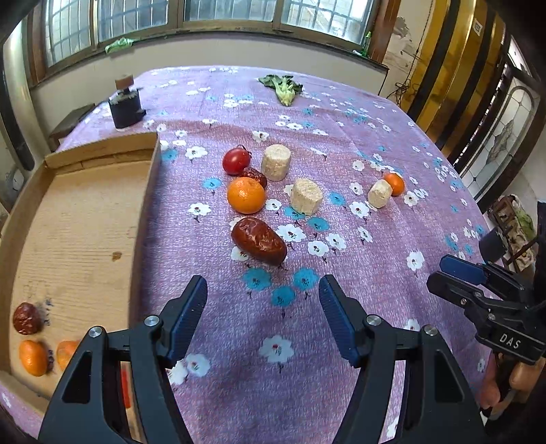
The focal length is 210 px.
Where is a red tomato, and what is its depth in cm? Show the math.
Position in the image: (235, 161)
Opposite edges: (225, 172), (247, 150)
Size in pixels = sqrt((247 - 225)^2 + (172 - 150)^2) = 31 px
Physical size ≈ 3.4 cm
Distance = focal length * physical size / size in pixels = 210 * 3.4 / 31 = 23.0 cm
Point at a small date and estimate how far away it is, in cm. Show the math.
Position in the image: (255, 175)
Opposite edges: (243, 170), (267, 182)
Size in pixels = sqrt((267 - 243)^2 + (182 - 170)^2) = 27 px
Physical size ≈ 2.9 cm
Distance = focal length * physical size / size in pixels = 210 * 2.9 / 27 = 22.6 cm
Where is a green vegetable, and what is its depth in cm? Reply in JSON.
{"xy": [283, 89], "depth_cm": 38.6}
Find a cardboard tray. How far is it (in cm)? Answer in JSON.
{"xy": [143, 204], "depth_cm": 15.8}
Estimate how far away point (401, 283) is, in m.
0.179
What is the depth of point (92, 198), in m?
0.186
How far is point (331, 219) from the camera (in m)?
0.216
